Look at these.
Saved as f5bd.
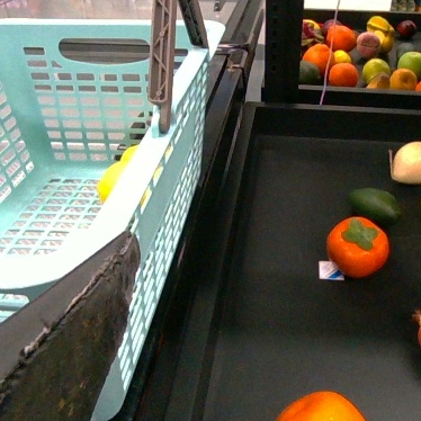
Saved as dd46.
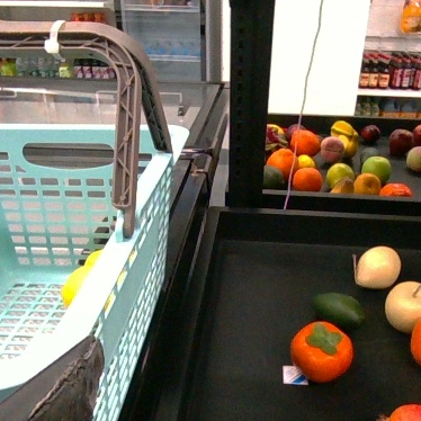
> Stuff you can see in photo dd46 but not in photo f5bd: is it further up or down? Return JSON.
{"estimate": "up"}
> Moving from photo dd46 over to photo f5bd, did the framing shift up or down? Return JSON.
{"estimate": "down"}
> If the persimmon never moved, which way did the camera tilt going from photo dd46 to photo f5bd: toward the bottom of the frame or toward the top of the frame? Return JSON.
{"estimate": "toward the bottom of the frame"}
